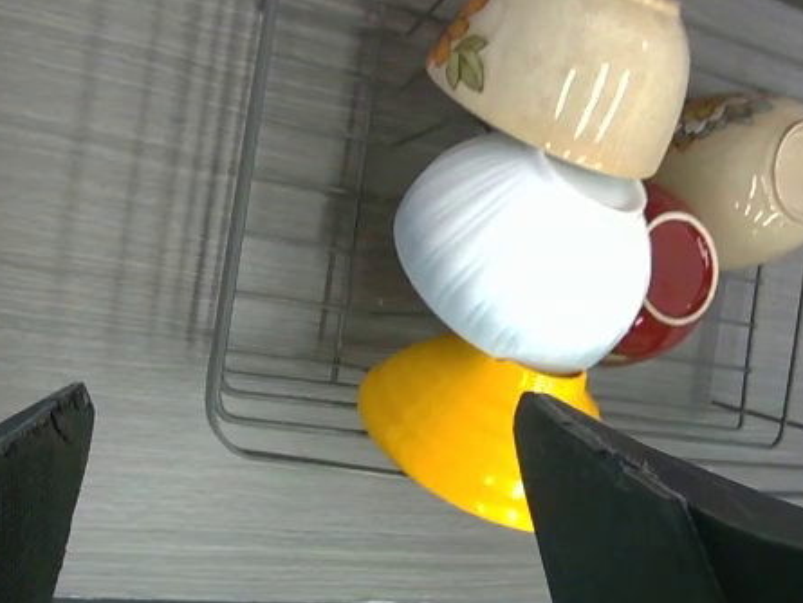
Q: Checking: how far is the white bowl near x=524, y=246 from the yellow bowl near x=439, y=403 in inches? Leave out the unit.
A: 2.8
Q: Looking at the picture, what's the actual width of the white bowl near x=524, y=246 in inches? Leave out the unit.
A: 4.3
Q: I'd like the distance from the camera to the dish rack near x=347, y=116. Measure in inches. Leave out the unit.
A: 15.3
